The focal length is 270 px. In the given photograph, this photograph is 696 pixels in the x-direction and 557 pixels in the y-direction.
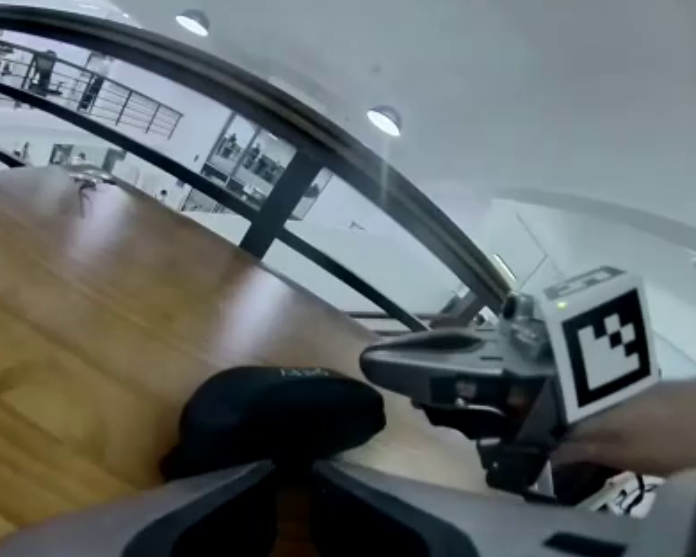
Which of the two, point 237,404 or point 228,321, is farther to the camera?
point 228,321

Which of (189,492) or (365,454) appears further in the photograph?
(365,454)

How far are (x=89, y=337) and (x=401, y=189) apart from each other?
56.2 cm

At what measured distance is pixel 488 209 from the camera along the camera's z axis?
325.4 centimetres

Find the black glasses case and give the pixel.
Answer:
[278,410]

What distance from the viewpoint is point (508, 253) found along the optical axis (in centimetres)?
355.4

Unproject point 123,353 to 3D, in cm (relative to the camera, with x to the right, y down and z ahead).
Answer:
(-14.7, 4.5, 13.3)

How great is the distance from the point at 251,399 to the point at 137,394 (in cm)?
7.7

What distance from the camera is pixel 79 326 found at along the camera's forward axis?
0.399ft

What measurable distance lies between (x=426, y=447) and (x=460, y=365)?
17.6 centimetres

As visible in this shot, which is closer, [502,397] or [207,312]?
[502,397]

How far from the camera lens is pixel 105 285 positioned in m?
0.169

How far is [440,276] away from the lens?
2.495 meters

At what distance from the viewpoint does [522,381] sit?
136 mm

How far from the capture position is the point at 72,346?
107mm

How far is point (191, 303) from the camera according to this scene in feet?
0.762

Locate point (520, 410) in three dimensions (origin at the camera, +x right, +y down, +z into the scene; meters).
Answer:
(0.105, 0.071, 0.137)

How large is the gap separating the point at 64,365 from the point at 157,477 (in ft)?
0.285
